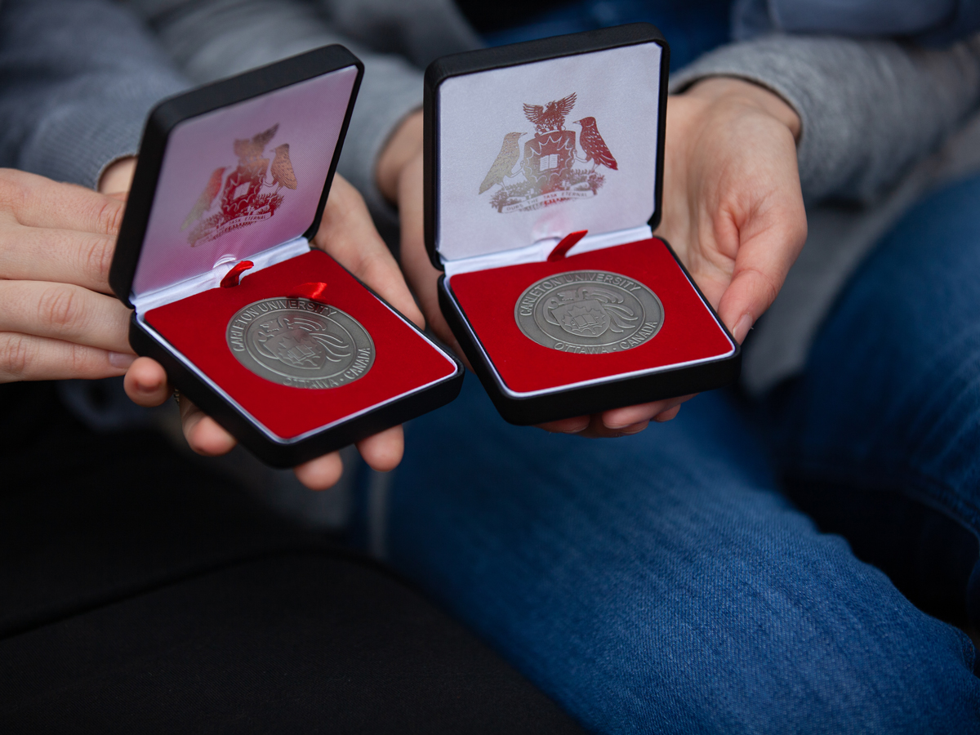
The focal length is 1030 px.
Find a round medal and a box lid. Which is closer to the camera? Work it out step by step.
Round medal: pixel (588, 312), depth ~ 40.1 cm
Box lid: pixel (234, 168), depth ~ 36.4 cm
Depths: 36.4 < 40.1
Closer: box lid
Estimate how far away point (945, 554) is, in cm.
40.7
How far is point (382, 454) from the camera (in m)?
0.356
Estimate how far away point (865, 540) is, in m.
0.457
